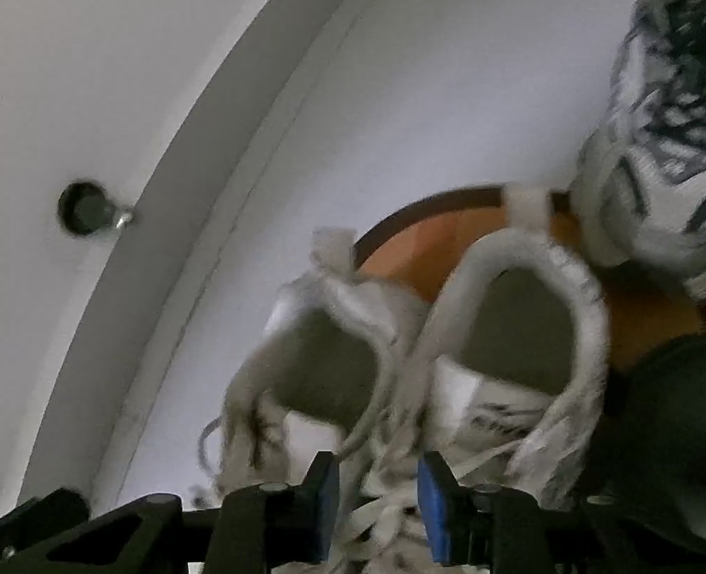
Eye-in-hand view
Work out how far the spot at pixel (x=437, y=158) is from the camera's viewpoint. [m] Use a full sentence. From the viewpoint of this photo, the spot at pixel (x=437, y=158) is 0.400 meters away.
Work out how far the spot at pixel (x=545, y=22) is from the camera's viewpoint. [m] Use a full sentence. From the viewpoint of this photo, the spot at pixel (x=545, y=22) is 0.419 meters away.
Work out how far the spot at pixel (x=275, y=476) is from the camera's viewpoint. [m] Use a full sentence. From the viewpoint of this photo, the spot at pixel (x=275, y=476) is 0.237 meters away.
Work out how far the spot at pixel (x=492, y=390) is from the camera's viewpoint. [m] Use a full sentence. From the viewpoint of this photo, the spot at pixel (x=492, y=390) is 0.215 meters away.
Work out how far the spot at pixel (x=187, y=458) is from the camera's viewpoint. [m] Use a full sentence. From the viewpoint of this photo, the spot at pixel (x=187, y=458) is 0.382 meters away.
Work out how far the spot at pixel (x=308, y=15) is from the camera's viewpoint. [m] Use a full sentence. From the viewpoint of this photo, the spot at pixel (x=308, y=15) is 0.491 meters away.
